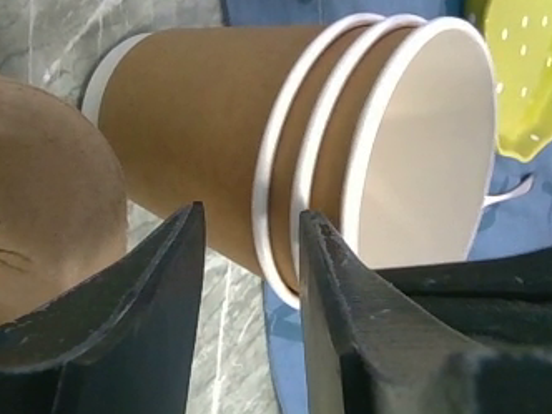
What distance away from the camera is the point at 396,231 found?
21.3 cm

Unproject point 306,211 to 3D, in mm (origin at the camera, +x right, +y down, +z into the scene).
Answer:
(7, 1, 141)

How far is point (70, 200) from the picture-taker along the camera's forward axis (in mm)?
159

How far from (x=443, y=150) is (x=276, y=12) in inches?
4.17

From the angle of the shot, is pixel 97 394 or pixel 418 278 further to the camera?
pixel 418 278

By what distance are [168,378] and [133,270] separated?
0.70 inches

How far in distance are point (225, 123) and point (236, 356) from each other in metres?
0.187

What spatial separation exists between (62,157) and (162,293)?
0.069 meters

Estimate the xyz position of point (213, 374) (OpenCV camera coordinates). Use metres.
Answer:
(-0.030, 0.080, 0.322)

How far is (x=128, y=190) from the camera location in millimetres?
221

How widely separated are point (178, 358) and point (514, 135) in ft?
1.368

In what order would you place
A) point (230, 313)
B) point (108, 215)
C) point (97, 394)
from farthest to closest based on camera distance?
point (230, 313) > point (108, 215) > point (97, 394)

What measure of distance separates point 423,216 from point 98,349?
0.158m

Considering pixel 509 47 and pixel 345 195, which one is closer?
pixel 345 195

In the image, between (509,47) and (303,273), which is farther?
(509,47)

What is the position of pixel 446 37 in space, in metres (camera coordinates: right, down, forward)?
(0.046, -0.046, 0.173)

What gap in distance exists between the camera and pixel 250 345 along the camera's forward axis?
0.336m

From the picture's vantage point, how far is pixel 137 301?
91 millimetres

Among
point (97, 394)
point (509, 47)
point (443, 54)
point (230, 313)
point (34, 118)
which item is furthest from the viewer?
point (509, 47)

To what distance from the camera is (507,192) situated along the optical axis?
0.505 metres

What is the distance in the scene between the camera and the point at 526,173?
531 mm

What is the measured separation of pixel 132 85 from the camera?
0.682 feet

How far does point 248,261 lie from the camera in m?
0.175
